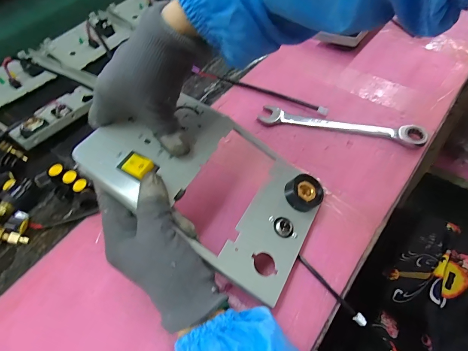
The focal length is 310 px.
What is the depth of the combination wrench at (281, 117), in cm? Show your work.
Edges: (260, 114), (428, 138)
Physical span parallel to the image plane ≈ 23.3 cm
Apparent span = √((428 - 260)² + (138 - 114)²) = 170 px
Distance from the camera = focal length · physical span / apparent span = 310 · 23.3 / 170 = 42.5 cm
